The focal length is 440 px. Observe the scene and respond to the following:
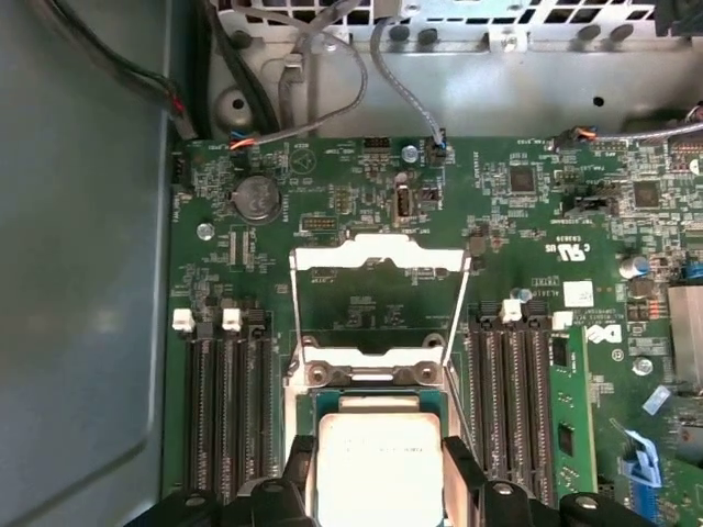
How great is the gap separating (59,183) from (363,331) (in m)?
0.124

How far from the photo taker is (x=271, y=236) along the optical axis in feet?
0.651

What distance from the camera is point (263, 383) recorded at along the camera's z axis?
7.38 inches

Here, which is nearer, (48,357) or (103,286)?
(48,357)

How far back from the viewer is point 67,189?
130mm

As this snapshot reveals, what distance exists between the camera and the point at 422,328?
0.634 feet

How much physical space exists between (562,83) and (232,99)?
171 mm

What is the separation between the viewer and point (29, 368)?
113 mm

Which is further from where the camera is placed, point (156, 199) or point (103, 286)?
point (156, 199)

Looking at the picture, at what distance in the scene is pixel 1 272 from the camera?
104mm

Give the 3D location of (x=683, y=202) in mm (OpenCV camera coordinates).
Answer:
(155, -31, 201)

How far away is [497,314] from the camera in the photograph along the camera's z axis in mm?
185

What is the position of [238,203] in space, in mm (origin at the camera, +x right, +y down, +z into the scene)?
(-50, -29, 194)

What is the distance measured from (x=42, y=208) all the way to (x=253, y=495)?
3.77 inches

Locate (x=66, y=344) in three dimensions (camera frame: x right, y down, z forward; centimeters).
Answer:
(-8.5, 2.3, 12.8)

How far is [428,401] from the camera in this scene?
0.158m

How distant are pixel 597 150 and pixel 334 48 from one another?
13.9cm

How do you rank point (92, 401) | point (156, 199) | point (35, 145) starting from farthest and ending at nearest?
point (156, 199) > point (92, 401) > point (35, 145)

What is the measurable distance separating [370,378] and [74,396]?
0.353 feet

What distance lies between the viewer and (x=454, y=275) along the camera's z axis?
0.197m

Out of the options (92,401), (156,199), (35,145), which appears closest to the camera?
(35,145)

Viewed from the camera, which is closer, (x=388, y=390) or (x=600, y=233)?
(x=388, y=390)

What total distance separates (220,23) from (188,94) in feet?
0.132
